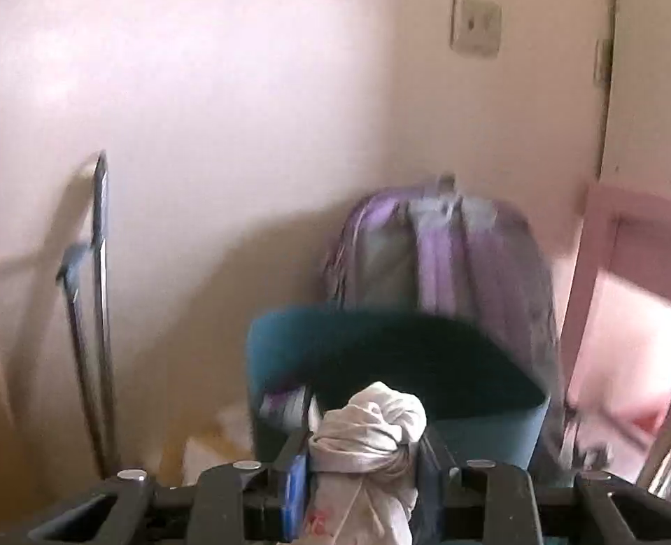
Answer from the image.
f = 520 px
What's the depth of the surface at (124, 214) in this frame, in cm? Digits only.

66.3

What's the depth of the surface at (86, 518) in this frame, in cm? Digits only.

7.8

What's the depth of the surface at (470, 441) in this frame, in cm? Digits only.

31.7

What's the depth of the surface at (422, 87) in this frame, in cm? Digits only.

72.9

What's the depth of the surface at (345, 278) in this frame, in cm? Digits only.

68.1

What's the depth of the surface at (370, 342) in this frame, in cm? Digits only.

52.9

